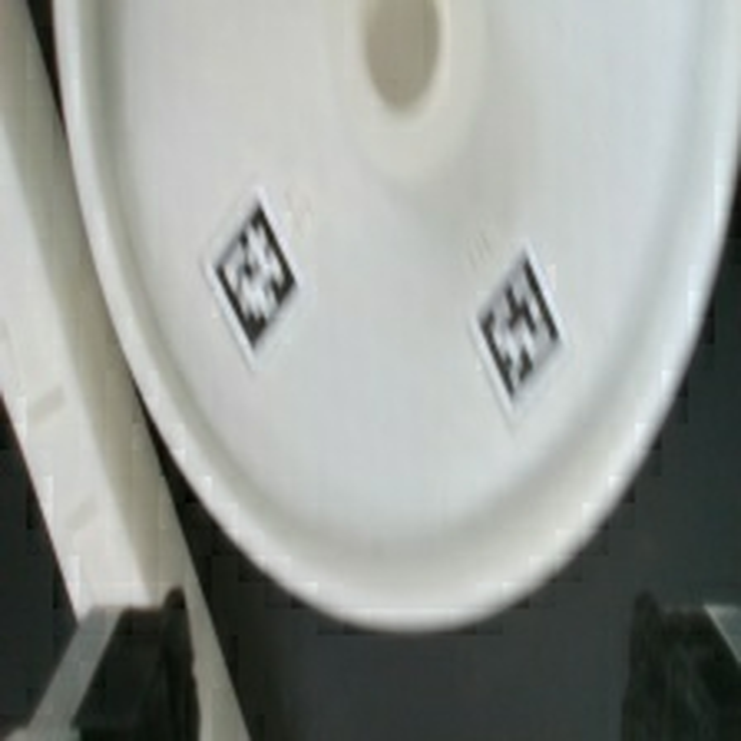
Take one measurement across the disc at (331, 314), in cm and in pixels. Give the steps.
Physical size ≈ 18.6 cm
Opposite edges: (114, 314), (699, 314)
Size in the image = 699 - 114 = 585 px
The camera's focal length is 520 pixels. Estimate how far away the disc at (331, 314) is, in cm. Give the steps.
Distance = focal length * physical size / size in the image = 520 * 18.6 / 585 = 16.5 cm
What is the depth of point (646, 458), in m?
0.184
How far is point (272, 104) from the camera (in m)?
0.164
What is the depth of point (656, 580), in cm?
19.0
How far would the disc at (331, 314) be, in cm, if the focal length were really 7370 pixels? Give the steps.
Distance = focal length * physical size / size in the image = 7370 * 18.6 / 585 = 234.3 cm
